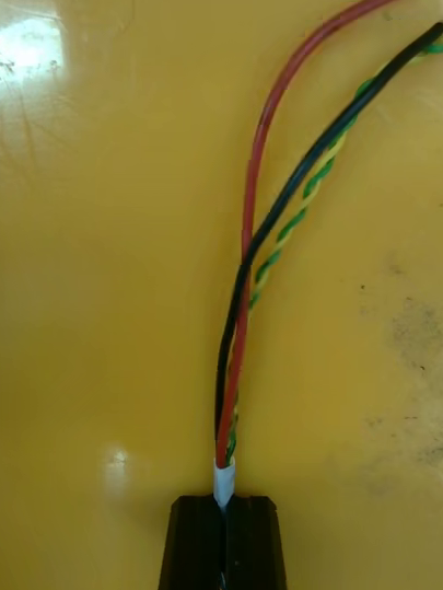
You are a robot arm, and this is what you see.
Find the distance between the point at x=257, y=557 and the camera. [centimeters] Tell me briefly.
=> Somewhere near 8.3cm.
What depth would a depth sensor at the camera report for the point at x=163, y=197, in centimeters? Tell me briefly.
=> Estimated at 7.8cm.
how far away is the point at x=230, y=152 from the camera in this shot
[centimeters] Tell me briefly.
=> Close to 7.5cm.
